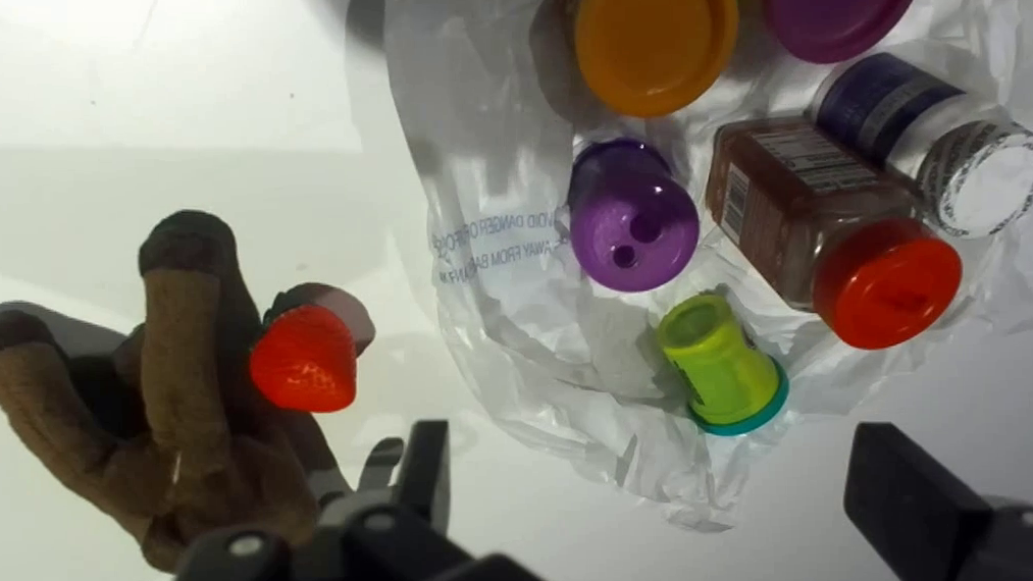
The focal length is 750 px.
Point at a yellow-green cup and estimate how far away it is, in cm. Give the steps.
Location: (722, 367)
Edge pixels: (671, 308), (762, 425)
Size in pixels = √((762 − 671)² + (425 − 308)²) = 148 px
Physical size ≈ 7.0 cm
Depth = focal length × physical size / size in pixels = 750 × 7.0 / 148 = 35.5 cm
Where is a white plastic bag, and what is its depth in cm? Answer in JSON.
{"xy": [569, 381], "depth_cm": 30.0}
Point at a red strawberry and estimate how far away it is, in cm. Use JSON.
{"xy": [304, 361], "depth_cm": 29.9}
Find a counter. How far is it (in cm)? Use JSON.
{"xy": [549, 514], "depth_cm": 45.7}
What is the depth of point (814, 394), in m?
0.367
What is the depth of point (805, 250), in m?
0.255
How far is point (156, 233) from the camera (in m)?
0.289
